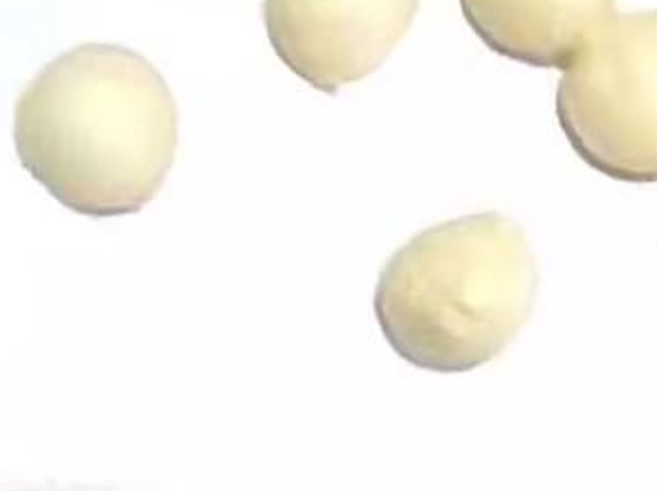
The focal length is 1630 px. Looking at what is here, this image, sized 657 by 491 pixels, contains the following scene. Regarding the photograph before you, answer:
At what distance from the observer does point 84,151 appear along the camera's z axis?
0.455 meters

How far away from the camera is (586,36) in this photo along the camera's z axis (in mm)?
462

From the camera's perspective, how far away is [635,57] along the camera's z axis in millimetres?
459

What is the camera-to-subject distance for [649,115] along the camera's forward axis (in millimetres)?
460

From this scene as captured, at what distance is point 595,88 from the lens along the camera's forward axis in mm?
465

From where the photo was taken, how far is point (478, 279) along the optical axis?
0.434 meters

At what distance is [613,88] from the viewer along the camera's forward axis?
462mm

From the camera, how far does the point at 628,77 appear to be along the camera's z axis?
18.10 inches

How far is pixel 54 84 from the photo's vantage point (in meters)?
0.450
